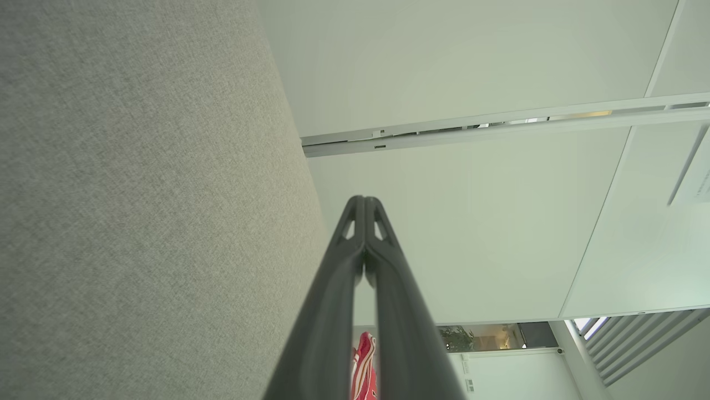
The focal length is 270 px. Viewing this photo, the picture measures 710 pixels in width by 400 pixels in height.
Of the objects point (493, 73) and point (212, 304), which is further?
point (493, 73)

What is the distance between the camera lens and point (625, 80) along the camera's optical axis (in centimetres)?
64.8

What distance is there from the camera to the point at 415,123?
791 mm

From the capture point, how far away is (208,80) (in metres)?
0.229

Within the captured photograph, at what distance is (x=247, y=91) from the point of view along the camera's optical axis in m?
0.291

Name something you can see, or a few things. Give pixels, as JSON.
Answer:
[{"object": "garment", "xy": [363, 366]}]

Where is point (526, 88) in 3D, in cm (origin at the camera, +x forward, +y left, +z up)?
(69.4, -44.8, 26.9)

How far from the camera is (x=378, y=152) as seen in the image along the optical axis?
85.8cm

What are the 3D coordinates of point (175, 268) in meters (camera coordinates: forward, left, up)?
(0.184, 0.125, -0.054)

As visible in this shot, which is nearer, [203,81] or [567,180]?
[203,81]

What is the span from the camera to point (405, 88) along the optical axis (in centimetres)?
73.7

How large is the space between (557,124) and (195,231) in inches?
34.66

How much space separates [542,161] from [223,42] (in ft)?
2.900

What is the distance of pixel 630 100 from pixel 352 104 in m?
0.739

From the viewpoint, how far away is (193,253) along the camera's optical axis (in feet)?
0.658

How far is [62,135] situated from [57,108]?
0.043 ft

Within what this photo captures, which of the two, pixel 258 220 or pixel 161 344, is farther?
pixel 258 220

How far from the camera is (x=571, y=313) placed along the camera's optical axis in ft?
3.932
